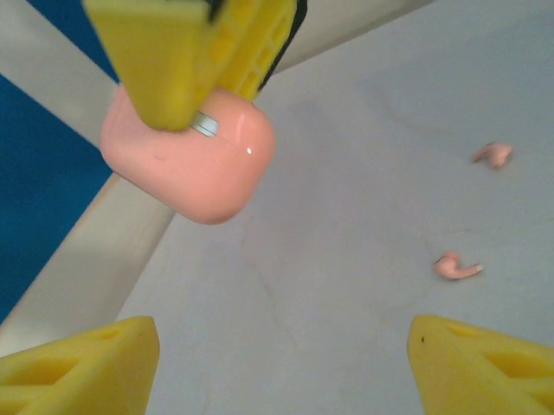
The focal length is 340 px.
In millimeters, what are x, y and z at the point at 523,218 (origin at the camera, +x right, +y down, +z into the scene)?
(193, 10, 265)

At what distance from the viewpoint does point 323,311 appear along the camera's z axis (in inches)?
12.75

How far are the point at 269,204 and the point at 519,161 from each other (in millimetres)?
295

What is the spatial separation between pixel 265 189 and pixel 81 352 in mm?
446

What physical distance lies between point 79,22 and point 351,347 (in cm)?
67.3

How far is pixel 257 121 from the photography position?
0.108 meters

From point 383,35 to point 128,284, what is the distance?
0.621 m

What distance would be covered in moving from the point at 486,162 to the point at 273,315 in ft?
0.840

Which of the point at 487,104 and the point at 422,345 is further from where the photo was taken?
the point at 487,104

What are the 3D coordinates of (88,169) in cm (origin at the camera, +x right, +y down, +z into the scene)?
(-32.2, -6.1, 57.5)

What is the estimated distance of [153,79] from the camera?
9.3 cm

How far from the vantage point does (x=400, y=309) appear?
28.1 cm

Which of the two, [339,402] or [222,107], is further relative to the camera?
[339,402]

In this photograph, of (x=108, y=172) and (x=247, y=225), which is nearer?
(x=247, y=225)

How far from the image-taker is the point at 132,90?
97 millimetres

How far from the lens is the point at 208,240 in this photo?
1.713 ft

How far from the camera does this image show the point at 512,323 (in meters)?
0.228

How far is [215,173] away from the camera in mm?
106

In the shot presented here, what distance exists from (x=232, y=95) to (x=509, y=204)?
10.53 inches

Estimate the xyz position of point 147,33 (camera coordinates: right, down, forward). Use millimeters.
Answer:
(-33, -43, 84)

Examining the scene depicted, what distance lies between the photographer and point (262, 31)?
0.404ft

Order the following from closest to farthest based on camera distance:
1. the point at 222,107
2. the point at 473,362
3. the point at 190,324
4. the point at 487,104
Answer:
the point at 473,362 → the point at 222,107 → the point at 487,104 → the point at 190,324

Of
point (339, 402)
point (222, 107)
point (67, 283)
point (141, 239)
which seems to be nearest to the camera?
point (222, 107)
